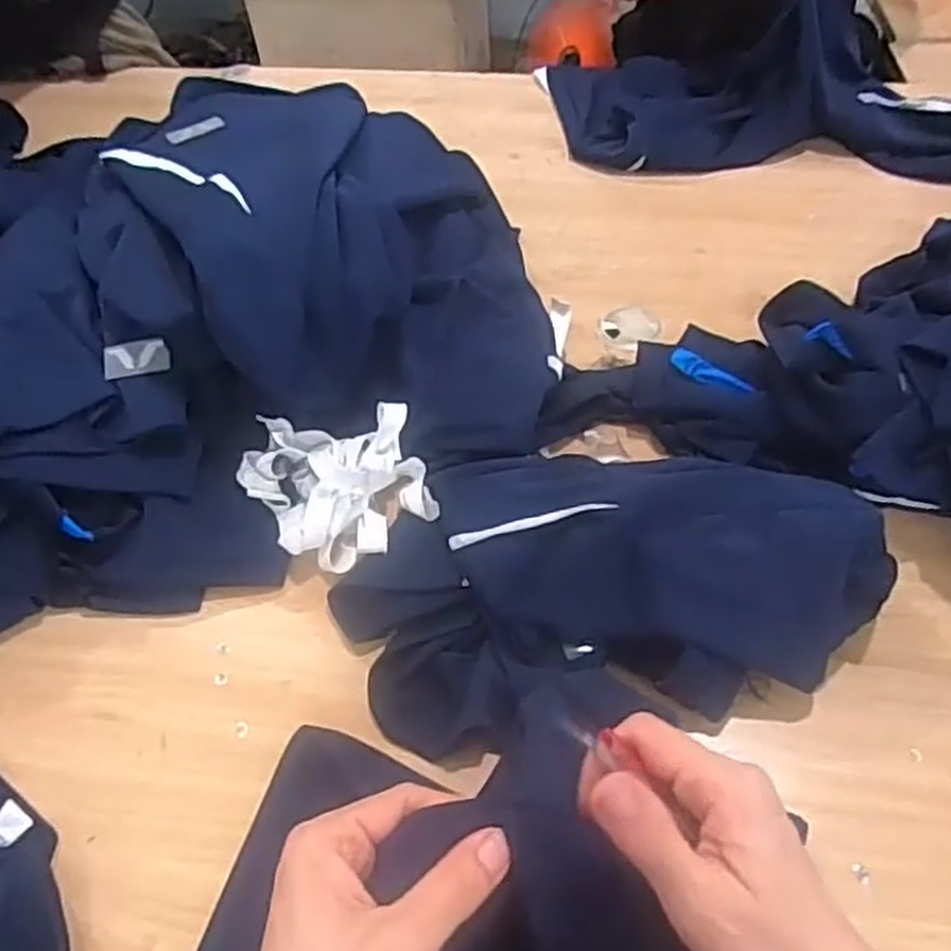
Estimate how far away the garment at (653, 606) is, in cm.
61.7
